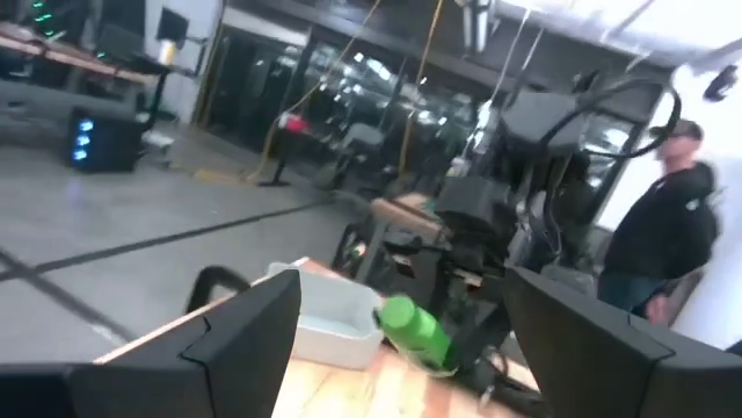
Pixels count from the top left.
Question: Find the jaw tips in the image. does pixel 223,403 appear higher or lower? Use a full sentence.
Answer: In the image, pixel 223,403 appears lower than the jaw tips.

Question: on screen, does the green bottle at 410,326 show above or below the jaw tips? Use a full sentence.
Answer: In the photo, the green bottle at 410,326 is below the jaw tips.

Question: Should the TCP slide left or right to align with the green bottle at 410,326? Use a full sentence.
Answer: In this image, the green bottle at 410,326 sits on the gripper's right.

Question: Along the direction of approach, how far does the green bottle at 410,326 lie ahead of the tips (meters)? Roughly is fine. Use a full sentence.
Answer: The green bottle at 410,326 lies ahead of the gripper tips, along the gripper axis, by 0.09 meters.

